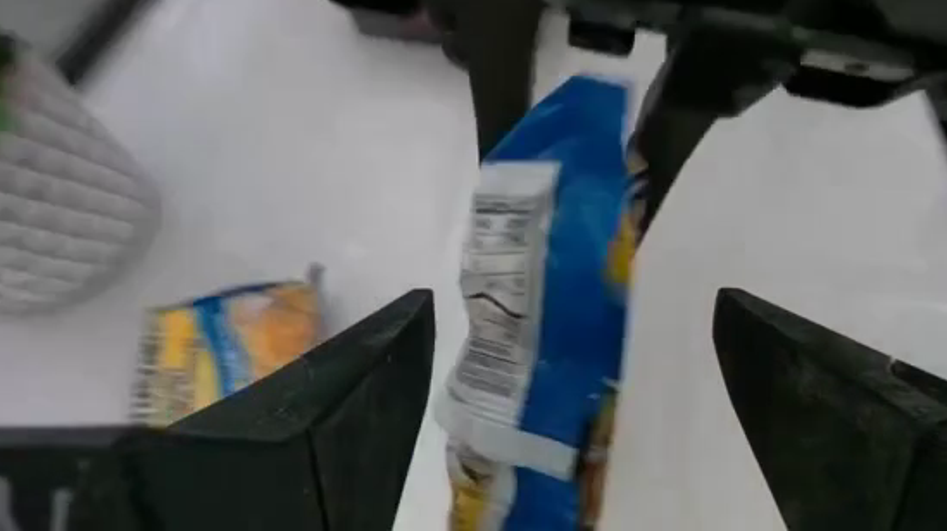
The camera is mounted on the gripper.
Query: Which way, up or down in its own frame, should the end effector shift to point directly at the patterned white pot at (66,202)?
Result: Down.
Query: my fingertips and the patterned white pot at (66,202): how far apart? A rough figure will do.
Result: Approximately 345 millimeters.
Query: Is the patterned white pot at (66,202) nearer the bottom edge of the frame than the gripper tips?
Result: No.
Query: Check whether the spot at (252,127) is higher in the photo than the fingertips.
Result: Yes.
